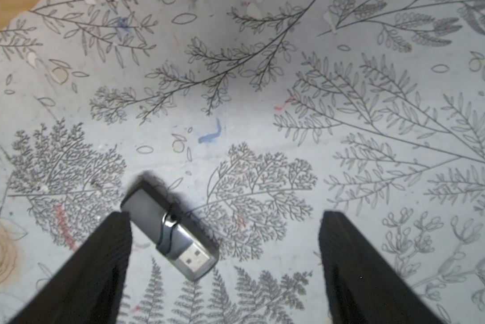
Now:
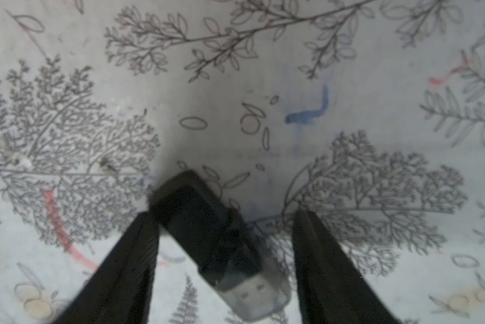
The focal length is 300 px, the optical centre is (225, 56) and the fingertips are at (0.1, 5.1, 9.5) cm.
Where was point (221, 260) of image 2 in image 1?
[167, 237]
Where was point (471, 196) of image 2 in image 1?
[319, 176]
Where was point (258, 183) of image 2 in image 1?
[189, 184]
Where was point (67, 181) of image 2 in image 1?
[70, 197]
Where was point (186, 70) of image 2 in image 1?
[137, 118]
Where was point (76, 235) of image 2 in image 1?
[77, 236]
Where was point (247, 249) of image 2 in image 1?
[184, 228]
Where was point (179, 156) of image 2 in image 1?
[138, 172]
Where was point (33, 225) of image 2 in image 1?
[49, 232]
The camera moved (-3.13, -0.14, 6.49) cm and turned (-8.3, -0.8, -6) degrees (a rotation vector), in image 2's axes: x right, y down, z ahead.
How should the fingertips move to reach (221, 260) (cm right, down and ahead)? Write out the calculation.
In image 1: (167, 237)
Lens distortion: small
Corrected for the turn = (167, 237) rotated by (8.3, 0.8, 6) degrees = (160, 176)
Disparity in y = 176 - 260 = -84 px
Pixels from centre = 176 - 56 = 120 px
Depth = (focal length × move down - pixels from centre × move ahead) / disparity = (300 × (-0.14) - 120 × 6.49) / (-84) = (-42 - 778.8) / (-84) = -820.8 / (-84) = 9.8 cm
Right of the camera ≈ -0.1 cm
Down from the camera ≈ 6.2 cm
Offset = (right, down, depth) - fingertips = (-0.1, 6.2, 9.8) - (0.1, 5.1, 9.5) = (-0.2, 1.1, 0.3) cm
Would closing now pinch that exact spot? maybe
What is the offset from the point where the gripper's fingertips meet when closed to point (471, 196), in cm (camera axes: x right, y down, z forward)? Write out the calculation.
In image 1: (319, 176)
Lens distortion: small
Corrected for the turn = (319, 176) rotated by (8.3, 0.8, 6) degrees = (309, 137)
Disparity in x = 309 - 471 = -162 px
Pixels from centre = 309 - 225 = 84 px
Depth = (focal length × move right - pixels from centre × move ahead) / disparity = (300 × (-3.13) - 84 × 6.49) / (-162) = (-939 - 545.16) / (-162) = -1484.16 / (-162) = 9.2 cm
Right of the camera ≈ 7.5 cm
Down from the camera ≈ 4.0 cm
Offset = (right, down, depth) - fingertips = (7.5, 4.0, 9.2) - (0.1, 5.1, 9.5) = (7.4, -1.1, -0.3) cm
Would closing now pinch that exact spot? no
